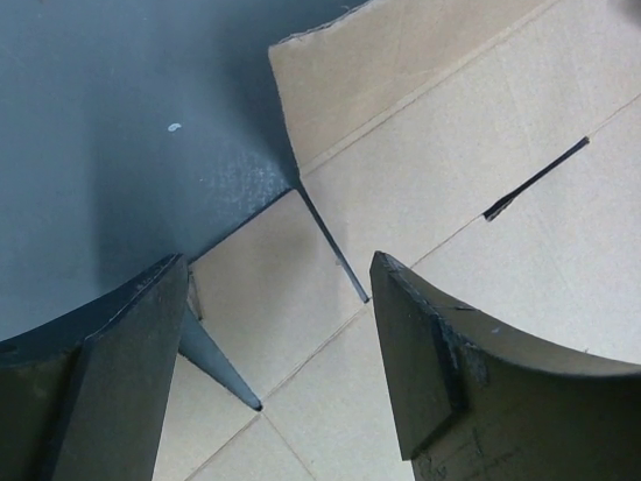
Query: If the gripper moves 3 cm in the direction it points, is it still short of the slit at (507, 199), or not?
Result: yes
Query: Relative to where the hand is now, is the slit at (507, 199) left or right?
Result: right
